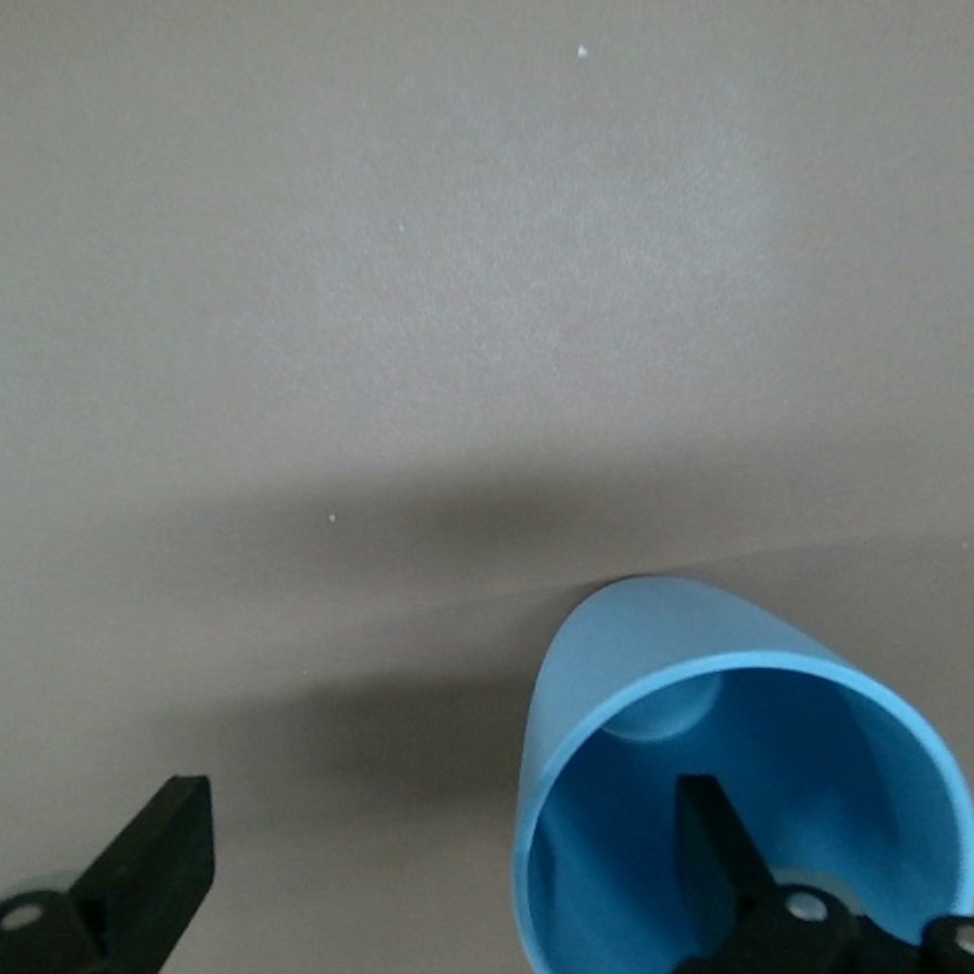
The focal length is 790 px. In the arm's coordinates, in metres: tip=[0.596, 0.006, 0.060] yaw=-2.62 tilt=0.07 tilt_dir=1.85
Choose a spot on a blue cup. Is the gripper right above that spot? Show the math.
Blue cup: pixel (672, 678)
Going straight down, the gripper lands at: (463, 674)
Gap right in the picture ≈ 0.042 m
Gap up in the picture ≈ 0.033 m
Picture right, in the arm's axes = (cos(yaw), sin(yaw)) = (cos(-2.62), sin(-2.62)) = (-0.867, -0.498)
Picture up, in the arm's axes = (-sin(yaw), cos(yaw)) = (0.498, -0.867)
Move = gap right * picture right + gap up * picture up = 0.042 * (-0.867, -0.498) + 0.033 * (0.498, -0.867) = (-0.020, -0.050) m
New position = tip + move = (0.596, 0.006) + (-0.020, -0.050) = (0.576, -0.044) m
Length of the move = sqrt((-0.020)^2 + (-0.050)^2) = 0.054 m
Lined up (within 0.02 m)? 0.054 >= 0.02, so no
